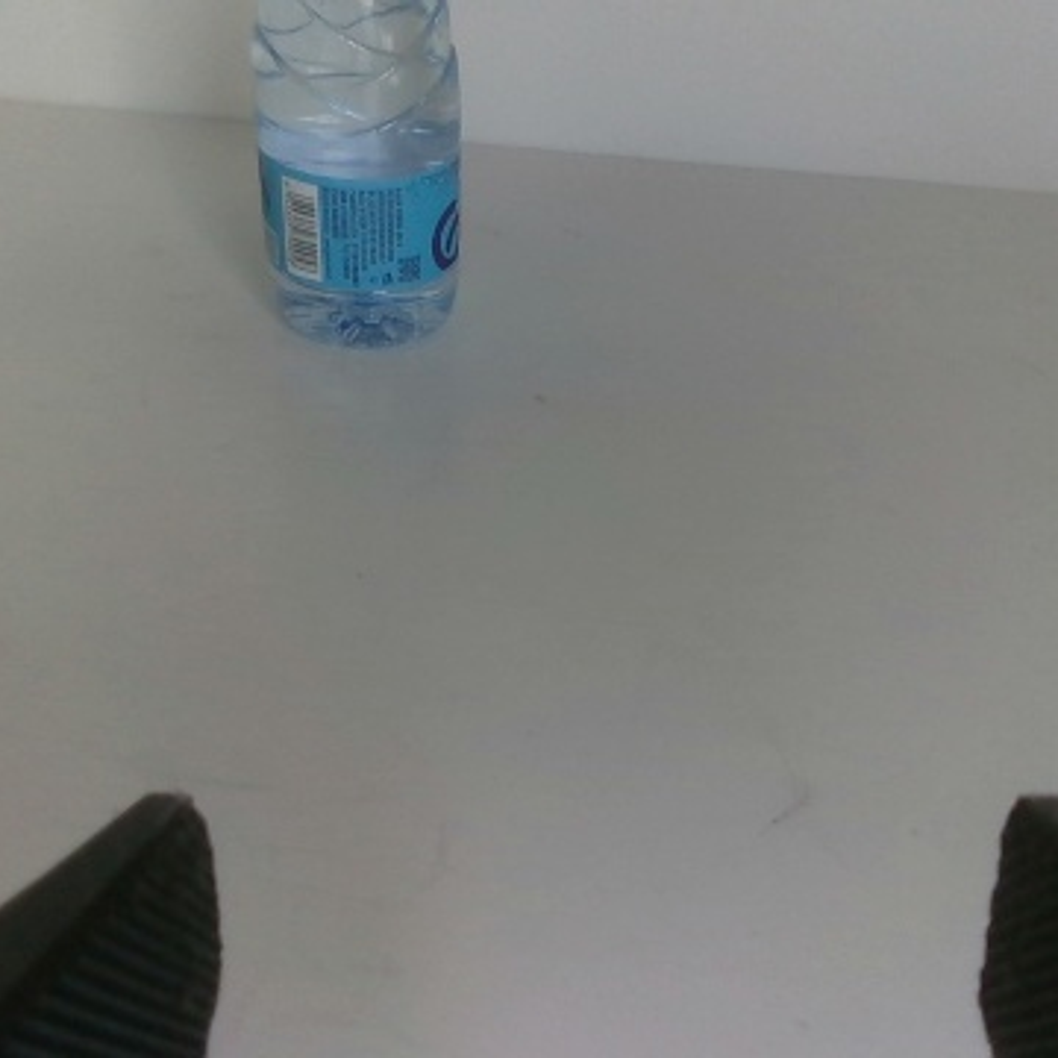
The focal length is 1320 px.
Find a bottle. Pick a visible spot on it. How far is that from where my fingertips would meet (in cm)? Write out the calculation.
Where the fingertips would meet: at (602, 893), depth ≈ 11.9 cm
Bottle: at (354, 57), depth ≈ 40.4 cm
Forward = object depth - fingertip depth = 40.4 - 11.9 = 28.5 cm
Right of the fingertips ≈ -5.8 cm
Down from the fingertips ≈ -17.7 cm
Straight-line distance = sqrt(forward^2 + right^2 + down^2) = sqrt(28.5^2 + (-5.8)^2 + (-17.7)^2) = 34.0 cm
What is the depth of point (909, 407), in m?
0.454
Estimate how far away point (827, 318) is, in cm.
50.6
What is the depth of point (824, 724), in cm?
32.3
